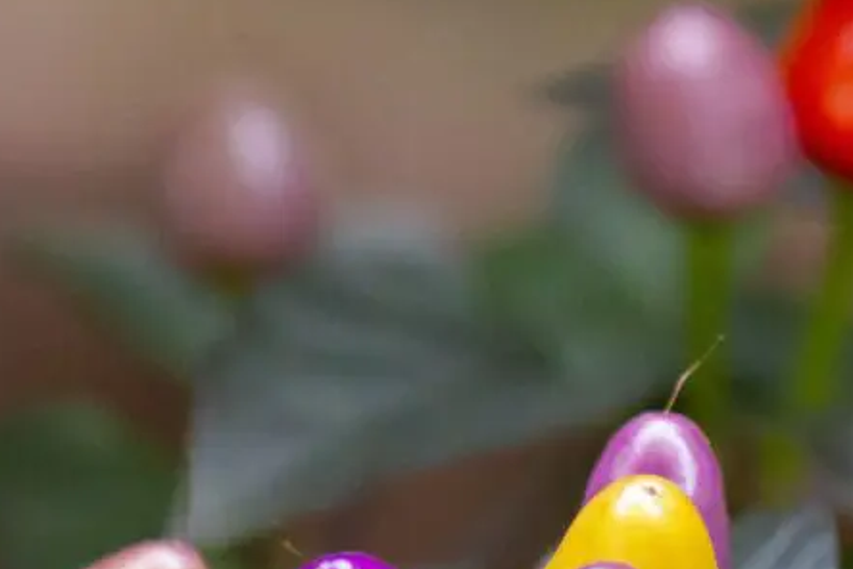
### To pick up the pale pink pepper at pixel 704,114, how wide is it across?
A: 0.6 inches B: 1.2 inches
A

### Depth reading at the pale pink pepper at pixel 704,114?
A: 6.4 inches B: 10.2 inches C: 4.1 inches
B

